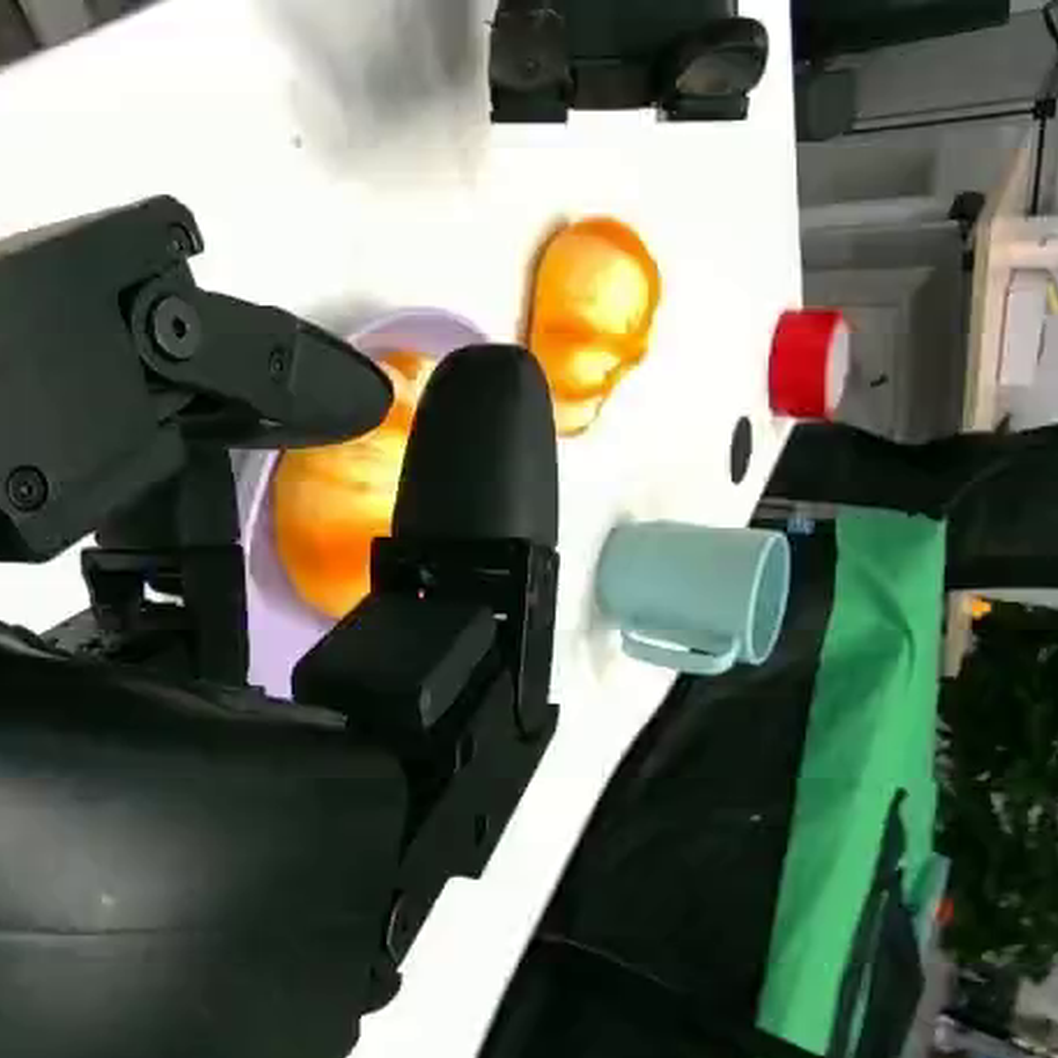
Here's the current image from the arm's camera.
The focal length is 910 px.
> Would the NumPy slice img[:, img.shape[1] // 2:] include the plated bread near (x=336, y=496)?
no
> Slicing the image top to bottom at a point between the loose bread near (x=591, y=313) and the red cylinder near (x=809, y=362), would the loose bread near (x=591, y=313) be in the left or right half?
left
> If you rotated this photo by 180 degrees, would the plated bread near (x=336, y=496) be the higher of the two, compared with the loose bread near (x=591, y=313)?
yes
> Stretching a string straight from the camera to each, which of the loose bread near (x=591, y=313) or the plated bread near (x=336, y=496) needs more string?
the loose bread
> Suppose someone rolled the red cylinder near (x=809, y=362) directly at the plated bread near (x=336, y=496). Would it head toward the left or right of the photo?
left
